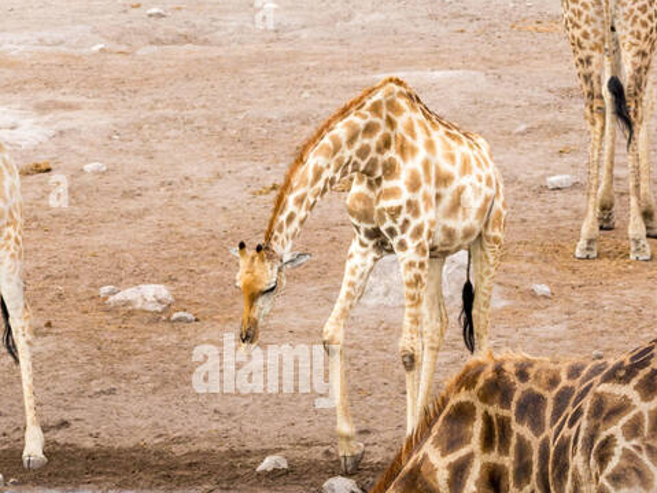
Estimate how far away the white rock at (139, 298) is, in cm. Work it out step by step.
Edge pixels: (107, 296), (171, 303)
True size ~ 36.7 cm
Size in pixels = sqrt((171 - 107)**2 + (303 - 296)**2) = 64 px
Focal length ~ 2340 px
Depth = focal length * true size / size in pixels = 2340 * 36.7 / 64 = 1341.8 cm
